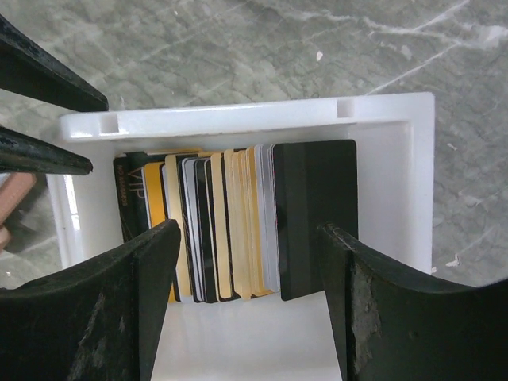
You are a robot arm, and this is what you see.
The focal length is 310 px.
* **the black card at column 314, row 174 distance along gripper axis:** 31 millimeters
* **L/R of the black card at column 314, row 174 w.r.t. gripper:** right
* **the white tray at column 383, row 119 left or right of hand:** right
